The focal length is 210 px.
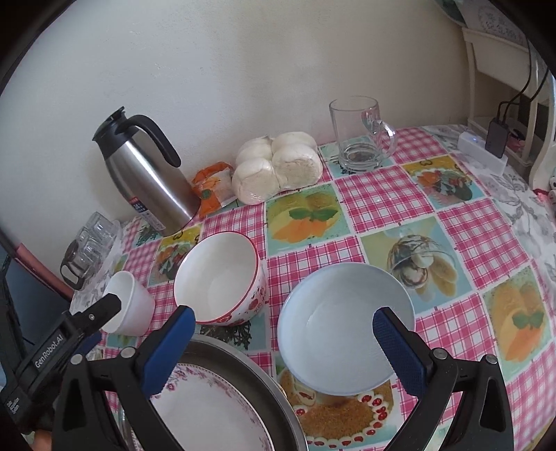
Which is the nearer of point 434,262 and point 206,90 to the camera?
point 434,262

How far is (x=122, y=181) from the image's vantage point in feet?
0.99

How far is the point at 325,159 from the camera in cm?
38.6

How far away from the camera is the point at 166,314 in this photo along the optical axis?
28.9 centimetres

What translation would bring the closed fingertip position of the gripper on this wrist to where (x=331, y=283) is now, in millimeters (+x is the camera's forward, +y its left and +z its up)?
(64, -45, 0)

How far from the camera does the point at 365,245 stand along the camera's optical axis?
251mm

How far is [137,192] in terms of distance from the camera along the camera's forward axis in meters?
0.32

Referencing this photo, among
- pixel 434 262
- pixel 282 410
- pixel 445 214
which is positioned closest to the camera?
pixel 282 410

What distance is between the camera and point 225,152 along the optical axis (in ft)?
1.50

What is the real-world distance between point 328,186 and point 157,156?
313 mm

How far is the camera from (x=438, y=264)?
20.0cm

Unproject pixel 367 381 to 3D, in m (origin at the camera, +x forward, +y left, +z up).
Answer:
(0.131, -0.066, -0.106)

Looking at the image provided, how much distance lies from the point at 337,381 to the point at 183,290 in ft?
0.65

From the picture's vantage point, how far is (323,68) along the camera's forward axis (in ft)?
1.04

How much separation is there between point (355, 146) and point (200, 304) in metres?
0.33

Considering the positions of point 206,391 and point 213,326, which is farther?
point 213,326

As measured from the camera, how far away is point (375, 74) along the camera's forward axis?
31.6cm

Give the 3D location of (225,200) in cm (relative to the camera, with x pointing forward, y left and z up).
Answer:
(37.5, 10.2, 8.1)

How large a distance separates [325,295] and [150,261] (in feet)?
1.19

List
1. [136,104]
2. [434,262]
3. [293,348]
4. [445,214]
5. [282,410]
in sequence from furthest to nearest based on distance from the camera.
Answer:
[136,104], [445,214], [434,262], [293,348], [282,410]

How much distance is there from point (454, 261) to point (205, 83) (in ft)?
1.71

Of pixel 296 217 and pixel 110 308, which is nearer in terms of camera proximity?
pixel 110 308

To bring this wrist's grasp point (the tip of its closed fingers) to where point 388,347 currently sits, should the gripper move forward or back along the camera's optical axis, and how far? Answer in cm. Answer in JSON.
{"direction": "back", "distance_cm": 4.6}

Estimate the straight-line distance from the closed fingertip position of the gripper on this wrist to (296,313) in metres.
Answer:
0.06

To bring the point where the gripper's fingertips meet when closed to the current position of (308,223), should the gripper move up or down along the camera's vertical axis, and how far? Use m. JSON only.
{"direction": "up", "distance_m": 0.066}

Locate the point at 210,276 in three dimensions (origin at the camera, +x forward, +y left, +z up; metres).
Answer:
(0.280, 0.099, -0.044)

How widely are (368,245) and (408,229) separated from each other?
2.37 inches
